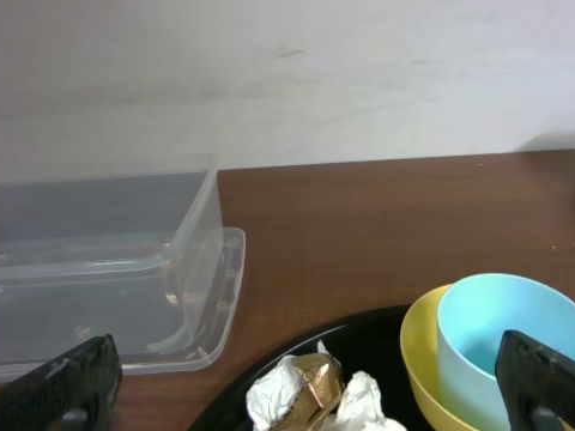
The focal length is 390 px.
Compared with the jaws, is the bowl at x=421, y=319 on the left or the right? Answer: Right.
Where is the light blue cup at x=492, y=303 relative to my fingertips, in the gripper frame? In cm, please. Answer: Right: 11.0 cm, then down: 7.7 cm, then forward: 11.6 cm.
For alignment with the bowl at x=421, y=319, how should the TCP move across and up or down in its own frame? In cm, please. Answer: Right: 7.5 cm, then down: 10.7 cm.
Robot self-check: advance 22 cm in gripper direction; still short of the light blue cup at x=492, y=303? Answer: No.
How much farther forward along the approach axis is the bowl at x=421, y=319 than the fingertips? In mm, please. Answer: 136 mm.
